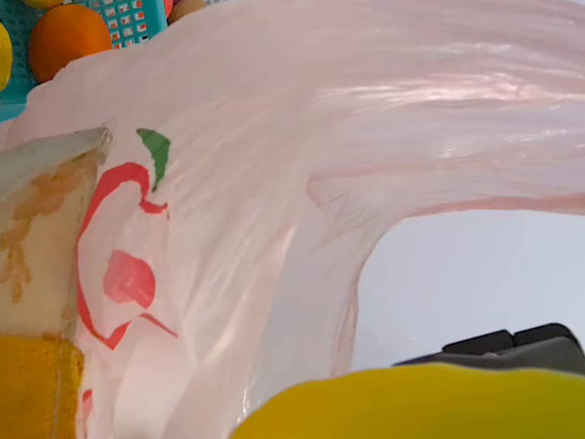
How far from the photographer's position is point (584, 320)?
76.4 cm

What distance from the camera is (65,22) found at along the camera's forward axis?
408 mm

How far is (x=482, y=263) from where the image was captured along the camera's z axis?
0.784m

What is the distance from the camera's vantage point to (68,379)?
14.9cm

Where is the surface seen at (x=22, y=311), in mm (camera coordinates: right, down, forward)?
(-83, 27, 148)

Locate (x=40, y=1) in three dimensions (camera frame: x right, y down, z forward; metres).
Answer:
(-0.217, -0.178, 0.410)

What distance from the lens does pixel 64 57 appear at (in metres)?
0.409

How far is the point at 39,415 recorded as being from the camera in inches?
5.65

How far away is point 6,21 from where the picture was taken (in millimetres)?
405

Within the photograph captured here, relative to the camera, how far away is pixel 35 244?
0.496ft

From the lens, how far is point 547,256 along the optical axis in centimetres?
76.8
